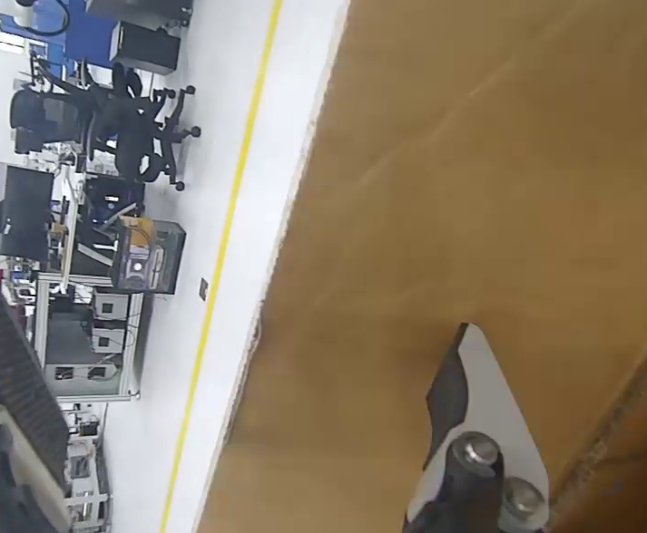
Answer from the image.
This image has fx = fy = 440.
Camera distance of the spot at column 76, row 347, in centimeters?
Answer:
324.3 cm, roughly.
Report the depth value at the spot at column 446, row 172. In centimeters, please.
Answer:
Roughly 12.5 cm.
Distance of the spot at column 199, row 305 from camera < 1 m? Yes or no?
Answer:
No.
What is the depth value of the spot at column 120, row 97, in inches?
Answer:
Its depth is about 105.8 in.
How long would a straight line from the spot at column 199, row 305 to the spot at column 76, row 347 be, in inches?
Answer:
About 60.0 in, straight-line.
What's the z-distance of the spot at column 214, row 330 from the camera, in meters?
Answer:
Its depth is about 2.334 m.
